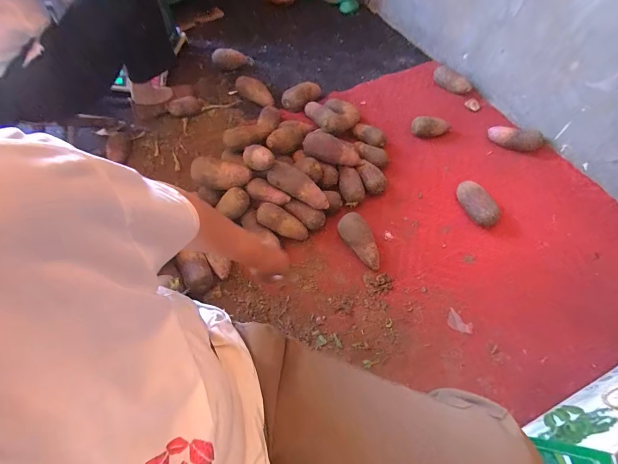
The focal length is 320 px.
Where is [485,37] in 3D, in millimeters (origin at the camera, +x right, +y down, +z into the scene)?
(602, -662, 1081)

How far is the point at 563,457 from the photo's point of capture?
21.70 inches

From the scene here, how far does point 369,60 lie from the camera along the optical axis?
51.34 inches

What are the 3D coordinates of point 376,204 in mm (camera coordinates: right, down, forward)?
(207, -84, 970)

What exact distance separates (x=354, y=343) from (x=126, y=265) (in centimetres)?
67.2

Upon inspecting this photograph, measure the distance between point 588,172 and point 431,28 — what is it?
787mm

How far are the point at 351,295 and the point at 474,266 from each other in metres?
0.356

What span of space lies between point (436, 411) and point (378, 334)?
449mm

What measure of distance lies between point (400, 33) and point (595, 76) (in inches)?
30.01

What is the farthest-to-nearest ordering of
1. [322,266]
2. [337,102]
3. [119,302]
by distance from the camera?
1. [337,102]
2. [322,266]
3. [119,302]

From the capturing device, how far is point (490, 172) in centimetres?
101.3

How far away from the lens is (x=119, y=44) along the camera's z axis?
113.3 centimetres

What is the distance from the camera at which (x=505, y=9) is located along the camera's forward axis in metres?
0.986

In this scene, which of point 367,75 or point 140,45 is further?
point 367,75

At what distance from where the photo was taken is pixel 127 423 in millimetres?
188

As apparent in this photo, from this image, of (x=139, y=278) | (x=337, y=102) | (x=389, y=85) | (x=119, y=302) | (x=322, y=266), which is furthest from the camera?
(x=389, y=85)

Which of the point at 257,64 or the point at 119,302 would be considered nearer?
the point at 119,302

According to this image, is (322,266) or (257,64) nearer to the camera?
(322,266)

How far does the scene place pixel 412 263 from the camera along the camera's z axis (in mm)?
891

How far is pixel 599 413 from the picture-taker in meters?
0.586

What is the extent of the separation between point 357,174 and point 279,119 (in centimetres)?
34.4

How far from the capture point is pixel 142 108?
1.067 m

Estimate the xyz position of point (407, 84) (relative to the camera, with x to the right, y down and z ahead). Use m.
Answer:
(0.381, -0.566, 1.222)
